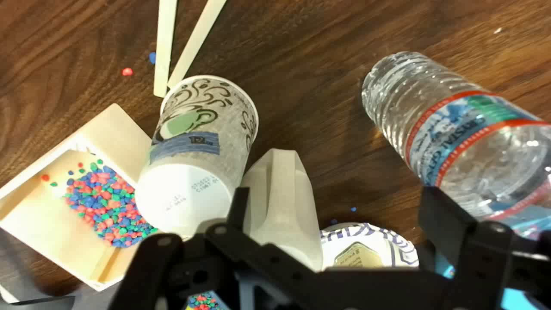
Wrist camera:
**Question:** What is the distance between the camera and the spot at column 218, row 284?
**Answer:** The photo places the spot at column 218, row 284 at a depth of 116 mm.

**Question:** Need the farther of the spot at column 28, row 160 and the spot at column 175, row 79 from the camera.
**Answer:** Between the spot at column 28, row 160 and the spot at column 175, row 79, the greater distance from the camera belongs to the spot at column 28, row 160.

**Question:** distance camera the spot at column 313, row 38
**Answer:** Seen from the camera, the spot at column 313, row 38 lies at a depth of 256 mm.

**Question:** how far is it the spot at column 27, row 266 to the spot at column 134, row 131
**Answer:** The spot at column 134, row 131 lies at a distance from the spot at column 27, row 266 of about 264 mm.

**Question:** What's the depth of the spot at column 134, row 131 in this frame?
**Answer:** Relative to the camera, the spot at column 134, row 131 sits at a depth of 284 mm.

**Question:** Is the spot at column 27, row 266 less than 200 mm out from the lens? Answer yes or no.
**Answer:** No

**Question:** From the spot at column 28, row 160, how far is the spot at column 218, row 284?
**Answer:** The direct distance between the spot at column 28, row 160 and the spot at column 218, row 284 works out to 304 mm.

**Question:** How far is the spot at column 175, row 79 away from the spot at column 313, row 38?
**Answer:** The distance separating the spot at column 175, row 79 and the spot at column 313, row 38 is roughly 120 mm.

